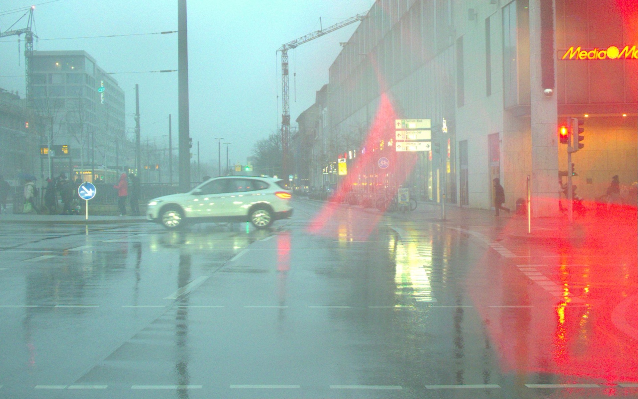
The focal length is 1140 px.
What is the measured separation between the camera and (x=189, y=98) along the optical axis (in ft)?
149

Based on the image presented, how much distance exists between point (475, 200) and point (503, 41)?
311 inches

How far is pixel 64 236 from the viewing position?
39.1 meters

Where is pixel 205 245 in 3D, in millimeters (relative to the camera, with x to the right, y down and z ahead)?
(-3312, 1476, 34007)

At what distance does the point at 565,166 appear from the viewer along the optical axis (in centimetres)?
4501

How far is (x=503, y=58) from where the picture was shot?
52.5 meters

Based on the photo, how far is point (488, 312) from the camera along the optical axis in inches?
2214

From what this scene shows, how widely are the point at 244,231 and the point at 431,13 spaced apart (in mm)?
25411

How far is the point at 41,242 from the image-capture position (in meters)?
39.0

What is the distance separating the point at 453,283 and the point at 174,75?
72.9ft

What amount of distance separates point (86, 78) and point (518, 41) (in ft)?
80.4

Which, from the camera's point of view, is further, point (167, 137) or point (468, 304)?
point (468, 304)

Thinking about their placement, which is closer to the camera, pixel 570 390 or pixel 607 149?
pixel 570 390

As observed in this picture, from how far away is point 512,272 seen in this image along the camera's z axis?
5610cm

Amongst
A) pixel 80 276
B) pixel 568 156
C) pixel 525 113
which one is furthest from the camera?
pixel 525 113

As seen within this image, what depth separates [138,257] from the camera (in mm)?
39616

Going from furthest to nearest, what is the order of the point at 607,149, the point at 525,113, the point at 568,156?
the point at 525,113 > the point at 607,149 > the point at 568,156

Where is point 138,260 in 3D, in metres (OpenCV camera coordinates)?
(-6.20, 2.26, 39.58)

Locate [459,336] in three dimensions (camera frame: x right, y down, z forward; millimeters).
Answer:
(7031, 6927, 56277)

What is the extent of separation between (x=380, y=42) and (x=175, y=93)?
1918cm

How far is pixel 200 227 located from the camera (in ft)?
111

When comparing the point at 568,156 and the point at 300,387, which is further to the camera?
the point at 568,156

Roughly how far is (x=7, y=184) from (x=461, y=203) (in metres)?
22.2
